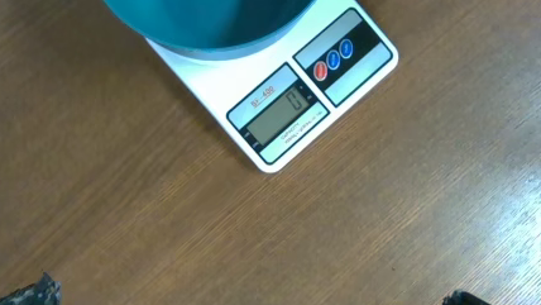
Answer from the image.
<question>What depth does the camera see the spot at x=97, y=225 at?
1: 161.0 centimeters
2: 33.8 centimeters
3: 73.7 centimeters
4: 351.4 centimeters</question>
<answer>2</answer>
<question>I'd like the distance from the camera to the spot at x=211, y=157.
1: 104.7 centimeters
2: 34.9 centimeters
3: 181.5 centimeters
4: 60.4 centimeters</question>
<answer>2</answer>
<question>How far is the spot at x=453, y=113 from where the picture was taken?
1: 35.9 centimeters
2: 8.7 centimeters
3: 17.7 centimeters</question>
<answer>1</answer>
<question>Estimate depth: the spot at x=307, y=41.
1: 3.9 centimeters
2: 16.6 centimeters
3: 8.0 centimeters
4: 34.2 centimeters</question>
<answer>4</answer>
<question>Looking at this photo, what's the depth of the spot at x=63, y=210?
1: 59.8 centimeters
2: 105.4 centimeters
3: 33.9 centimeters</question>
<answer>3</answer>
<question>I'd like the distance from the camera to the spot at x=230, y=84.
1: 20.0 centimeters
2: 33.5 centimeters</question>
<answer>2</answer>
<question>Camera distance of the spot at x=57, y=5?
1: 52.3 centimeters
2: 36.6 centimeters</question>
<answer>2</answer>
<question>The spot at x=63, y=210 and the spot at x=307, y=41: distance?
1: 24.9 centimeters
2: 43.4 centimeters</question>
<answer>1</answer>
